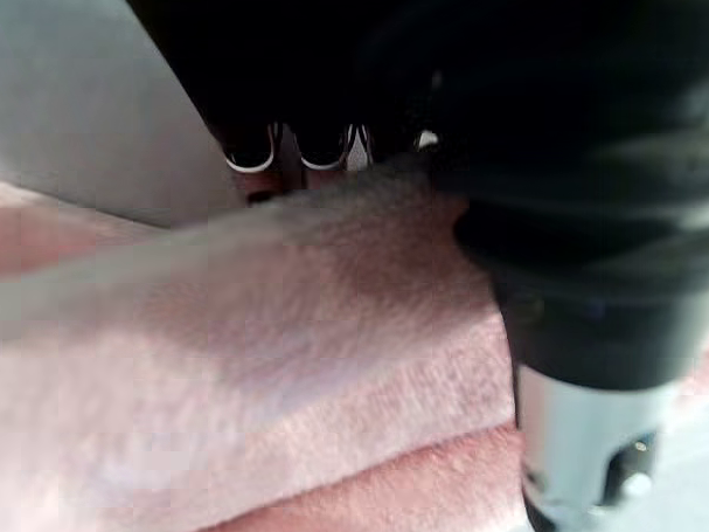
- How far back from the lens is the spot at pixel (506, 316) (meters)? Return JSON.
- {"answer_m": 0.073}
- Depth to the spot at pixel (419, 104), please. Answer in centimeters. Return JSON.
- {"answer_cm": 6.7}
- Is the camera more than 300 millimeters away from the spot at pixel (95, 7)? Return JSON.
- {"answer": false}
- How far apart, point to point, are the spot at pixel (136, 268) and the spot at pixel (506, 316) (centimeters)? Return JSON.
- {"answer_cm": 8.1}
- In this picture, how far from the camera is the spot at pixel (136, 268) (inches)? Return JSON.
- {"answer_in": 3.3}
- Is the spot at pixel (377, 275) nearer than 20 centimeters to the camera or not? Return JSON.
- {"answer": true}
